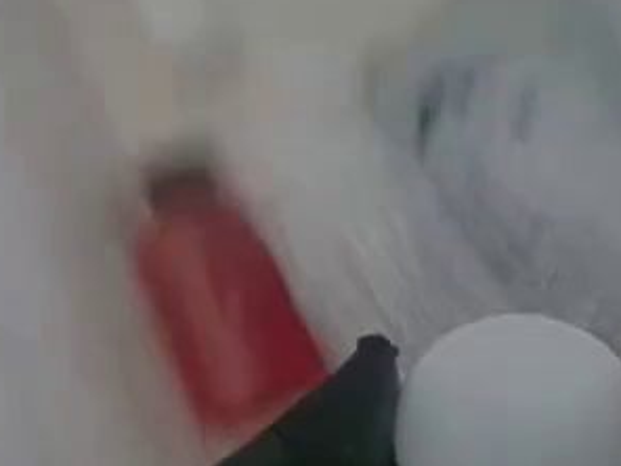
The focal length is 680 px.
(1) I want to know how far the small white vial at 519,443 is from the camera. Give it in centimeters.
Solution: 8.2 centimeters
(2) Find the depth of the spot at 370,116. Give it in centimeters.
Solution: 26.2 centimeters
(3) Range to the spot at 91,22, in centimeters?
Solution: 30.2 centimeters
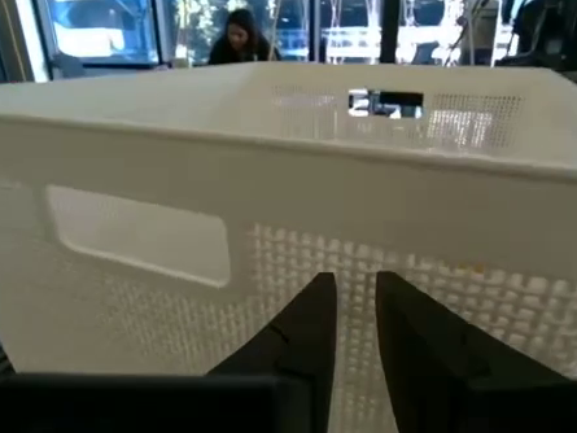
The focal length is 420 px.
(4) I want to know how far the person at 237,34 is from the camera. Give it in centimeters.
Solution: 277.4 centimeters
(5) Find the depth of the spot at 279,232. Give it in centimeters.
Solution: 11.9 centimeters
(6) Range to the spot at 263,166, in centimeters?
Solution: 11.1 centimeters
